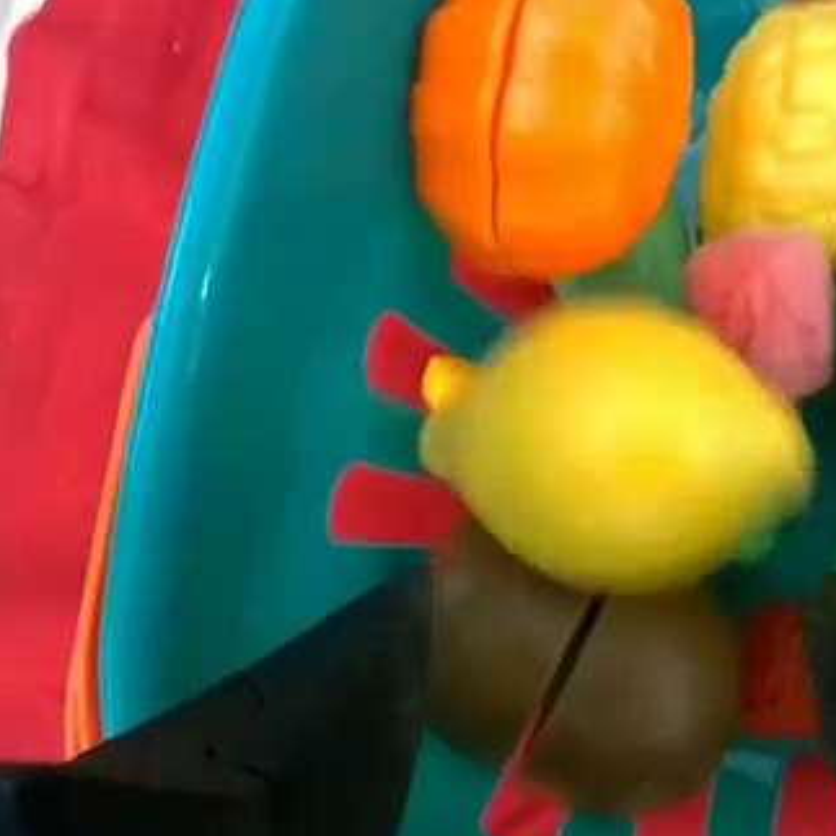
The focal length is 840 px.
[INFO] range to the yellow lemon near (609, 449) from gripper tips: 25 mm.
